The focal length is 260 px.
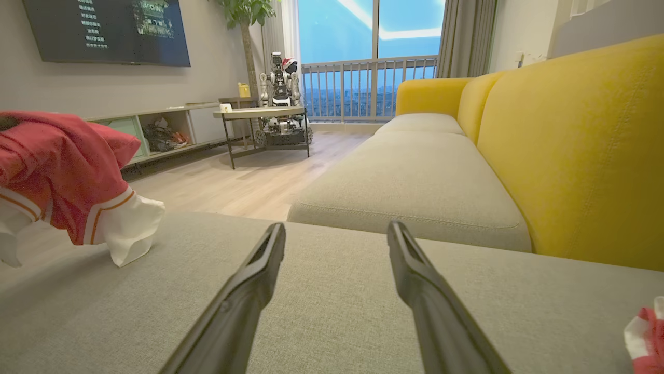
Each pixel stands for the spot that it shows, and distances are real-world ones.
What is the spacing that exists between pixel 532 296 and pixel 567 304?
3.0 centimetres

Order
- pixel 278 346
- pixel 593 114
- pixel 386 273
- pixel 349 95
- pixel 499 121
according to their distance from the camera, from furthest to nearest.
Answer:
pixel 349 95 → pixel 499 121 → pixel 593 114 → pixel 386 273 → pixel 278 346

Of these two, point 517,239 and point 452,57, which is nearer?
point 517,239

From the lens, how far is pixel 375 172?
2.498 ft

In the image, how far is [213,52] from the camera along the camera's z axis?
9.028 ft

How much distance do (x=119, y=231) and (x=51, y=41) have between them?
2.114m

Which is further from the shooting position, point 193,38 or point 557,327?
point 193,38

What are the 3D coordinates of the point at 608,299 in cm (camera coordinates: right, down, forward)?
(28.2, 11.4, 24.9)

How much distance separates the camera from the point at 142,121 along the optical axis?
217.4 cm

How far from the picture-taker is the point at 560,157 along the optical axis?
1.504 feet

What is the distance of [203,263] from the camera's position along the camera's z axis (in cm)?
34.1

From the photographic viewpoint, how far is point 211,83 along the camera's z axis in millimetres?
2788

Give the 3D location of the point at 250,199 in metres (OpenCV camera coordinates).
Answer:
(-0.479, 0.073, 1.510)

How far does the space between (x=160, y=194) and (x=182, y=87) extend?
1.349 meters

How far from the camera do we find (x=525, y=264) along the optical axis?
0.313m

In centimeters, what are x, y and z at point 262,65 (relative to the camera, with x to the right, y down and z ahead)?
(-92.1, -160.9, 336.9)

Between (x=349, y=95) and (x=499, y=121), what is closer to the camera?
(x=499, y=121)

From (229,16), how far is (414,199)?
124.69 inches

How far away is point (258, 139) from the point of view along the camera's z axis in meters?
2.798

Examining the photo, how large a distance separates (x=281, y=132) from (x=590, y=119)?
8.853 feet

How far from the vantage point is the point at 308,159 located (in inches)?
89.15

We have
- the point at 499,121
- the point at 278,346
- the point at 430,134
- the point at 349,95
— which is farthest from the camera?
the point at 349,95

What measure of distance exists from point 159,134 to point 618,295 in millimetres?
2764
